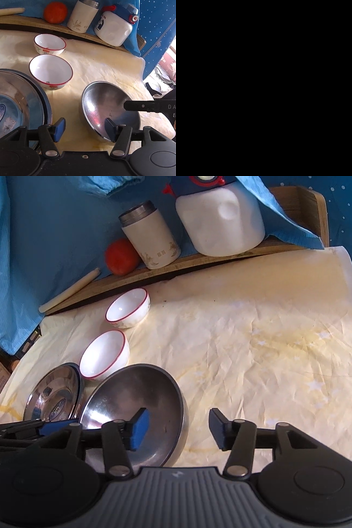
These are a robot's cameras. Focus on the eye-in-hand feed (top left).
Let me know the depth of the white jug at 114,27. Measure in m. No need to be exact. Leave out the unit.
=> 0.30
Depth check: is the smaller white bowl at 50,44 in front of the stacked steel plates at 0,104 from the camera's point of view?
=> no
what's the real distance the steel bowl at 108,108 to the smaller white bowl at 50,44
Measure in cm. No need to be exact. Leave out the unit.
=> 23
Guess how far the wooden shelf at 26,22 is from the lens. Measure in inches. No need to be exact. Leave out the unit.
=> 9
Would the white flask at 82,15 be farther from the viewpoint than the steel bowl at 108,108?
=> yes
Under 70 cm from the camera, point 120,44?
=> yes
